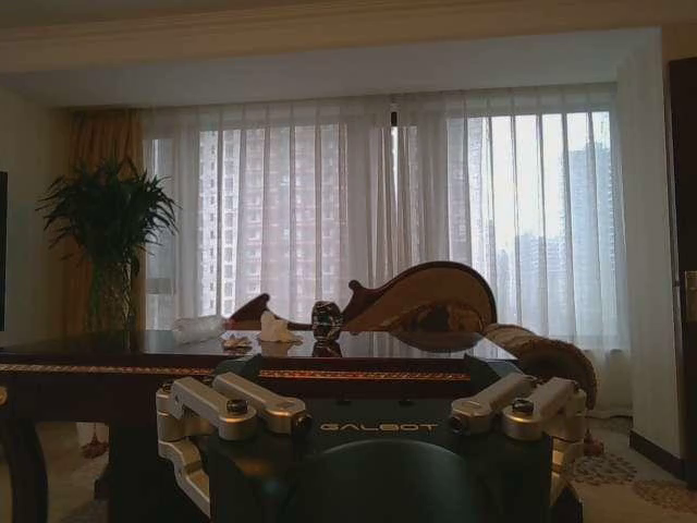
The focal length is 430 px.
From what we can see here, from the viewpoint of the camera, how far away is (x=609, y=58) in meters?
2.437

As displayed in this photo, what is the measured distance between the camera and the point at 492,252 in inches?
118.91

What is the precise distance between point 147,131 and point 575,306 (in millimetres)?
3465

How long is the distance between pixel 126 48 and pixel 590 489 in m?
3.338

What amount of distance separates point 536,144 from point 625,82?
0.679 metres

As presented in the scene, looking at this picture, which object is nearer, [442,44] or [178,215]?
[442,44]

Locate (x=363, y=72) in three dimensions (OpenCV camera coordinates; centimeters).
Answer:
(11.6, -118.7, 261.8)

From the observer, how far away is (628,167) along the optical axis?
2.390 m

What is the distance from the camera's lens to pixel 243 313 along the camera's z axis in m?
2.609

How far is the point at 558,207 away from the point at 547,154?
389mm

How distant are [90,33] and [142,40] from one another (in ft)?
1.076

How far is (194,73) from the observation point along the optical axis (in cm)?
258.8

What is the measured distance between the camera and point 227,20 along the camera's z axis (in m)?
2.365

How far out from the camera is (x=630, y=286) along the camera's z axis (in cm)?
239.2

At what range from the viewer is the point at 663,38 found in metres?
2.081

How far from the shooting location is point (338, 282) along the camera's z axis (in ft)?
10.266

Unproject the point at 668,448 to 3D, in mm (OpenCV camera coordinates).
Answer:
(1604, 911, 2093)

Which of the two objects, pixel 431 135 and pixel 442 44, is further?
pixel 431 135

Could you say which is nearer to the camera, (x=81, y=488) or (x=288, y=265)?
(x=81, y=488)

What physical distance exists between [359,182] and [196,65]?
1.313 meters

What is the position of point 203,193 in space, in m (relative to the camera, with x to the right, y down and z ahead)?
(-1.093, -0.552, 3.288)
